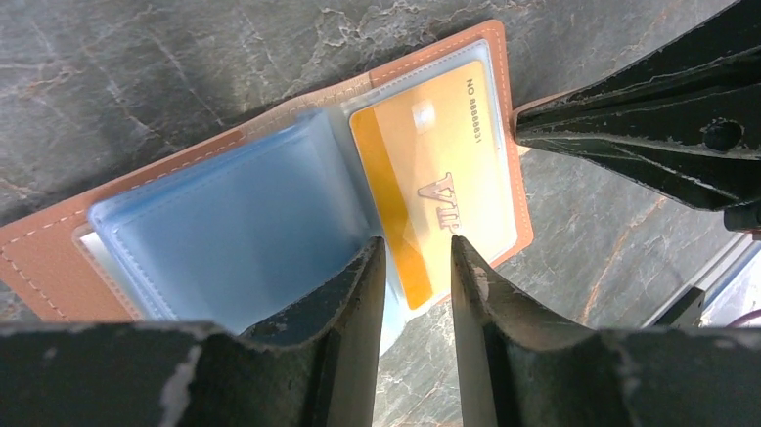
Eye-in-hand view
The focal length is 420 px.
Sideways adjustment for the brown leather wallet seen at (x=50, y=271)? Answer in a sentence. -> To be in line with the brown leather wallet seen at (x=50, y=271), the fingertips should slide 8.9 cm left.
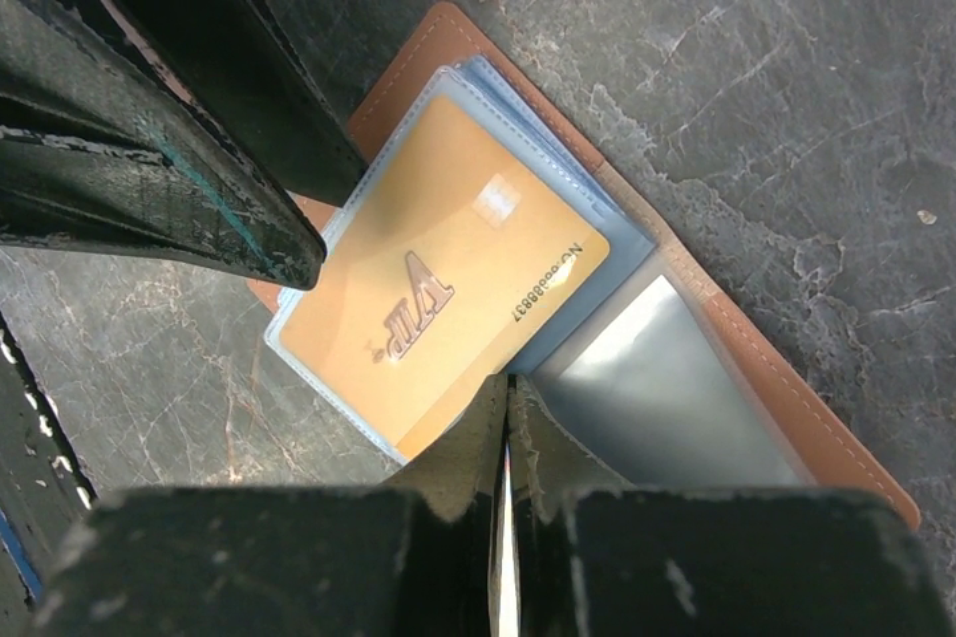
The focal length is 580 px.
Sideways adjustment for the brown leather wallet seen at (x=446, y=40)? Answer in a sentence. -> To be in line with the brown leather wallet seen at (x=446, y=40), the fingertips should slide 1.5 cm left.
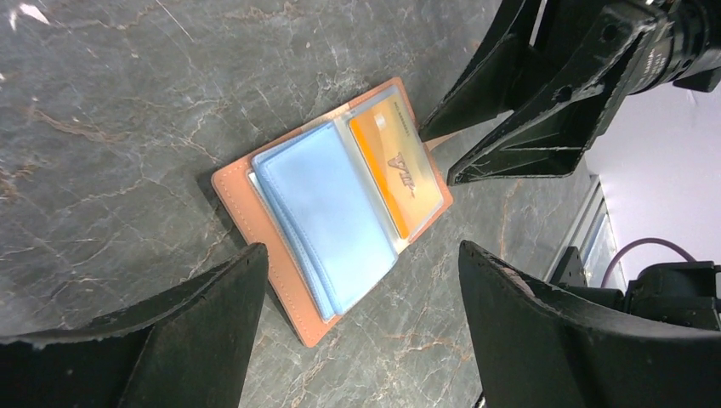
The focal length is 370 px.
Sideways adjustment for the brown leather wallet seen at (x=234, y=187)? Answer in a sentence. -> To be in line with the brown leather wallet seen at (x=234, y=187), the fingertips should slide 5.7 cm left.
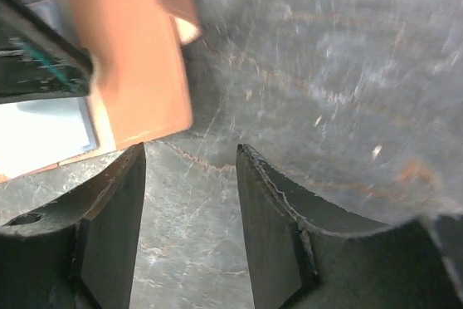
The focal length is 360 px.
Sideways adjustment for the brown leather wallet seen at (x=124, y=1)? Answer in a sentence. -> To be in line with the brown leather wallet seen at (x=124, y=1), the fingertips should slide 3.5 cm left.
